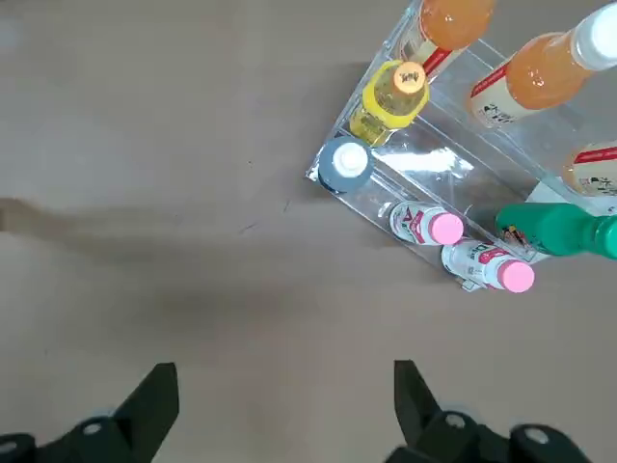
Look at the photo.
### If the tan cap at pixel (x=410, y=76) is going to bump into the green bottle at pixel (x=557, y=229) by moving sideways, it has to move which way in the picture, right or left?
Right.

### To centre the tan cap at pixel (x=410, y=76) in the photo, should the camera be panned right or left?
Right.

